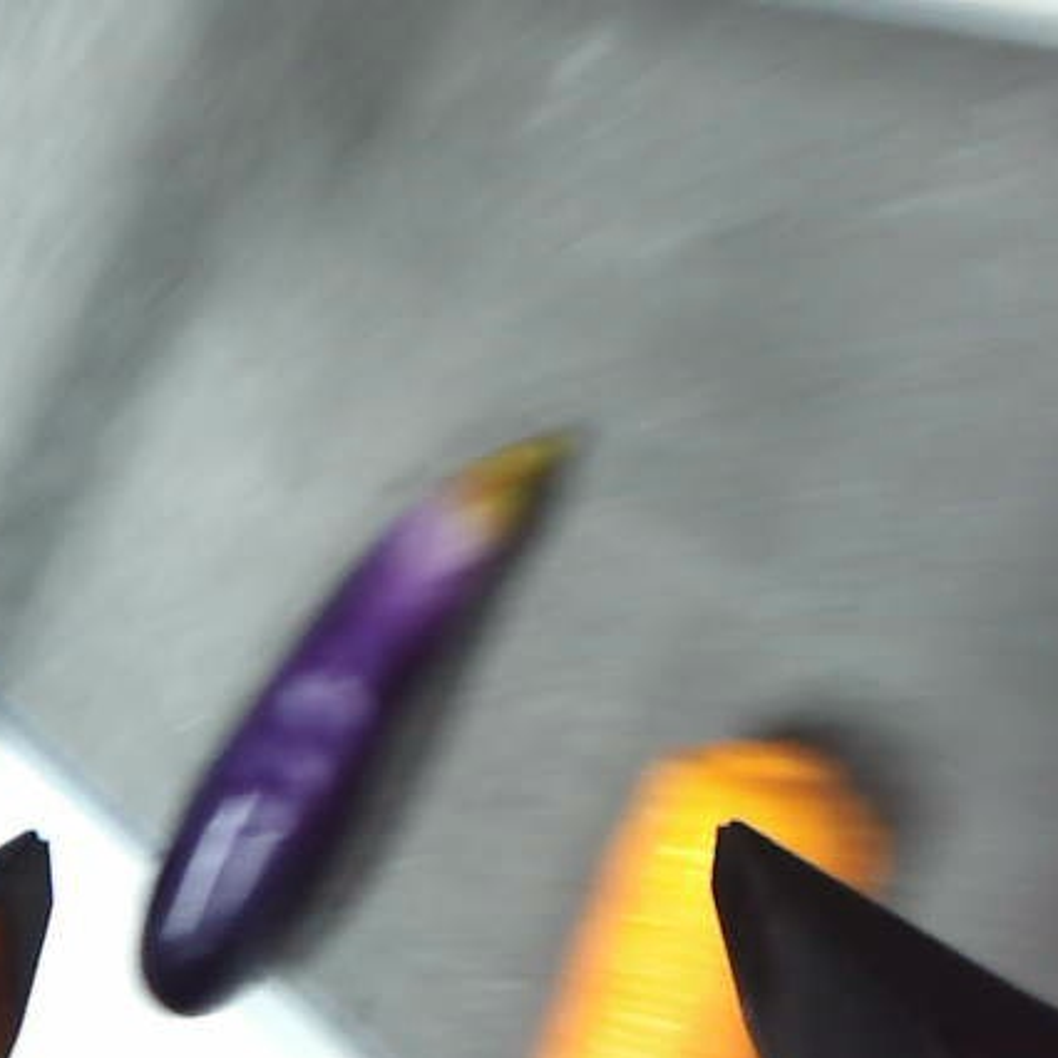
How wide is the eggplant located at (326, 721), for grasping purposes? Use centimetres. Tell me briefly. Measured across, the eggplant located at (326, 721) comes to 3.8 centimetres.
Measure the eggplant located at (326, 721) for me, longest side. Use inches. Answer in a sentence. The span of the eggplant located at (326, 721) along its longest direction is 7.1 inches.
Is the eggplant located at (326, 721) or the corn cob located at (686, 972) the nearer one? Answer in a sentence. Of the corn cob located at (686, 972) and the eggplant located at (326, 721), the one nearer the lens is the corn cob.
